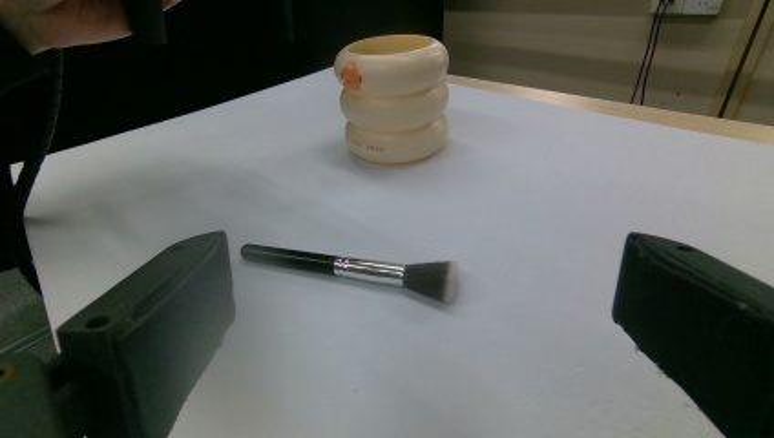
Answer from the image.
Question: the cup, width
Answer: 3.8 inches

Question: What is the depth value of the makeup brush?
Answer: 9.0 inches

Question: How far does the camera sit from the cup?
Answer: 12.6 inches

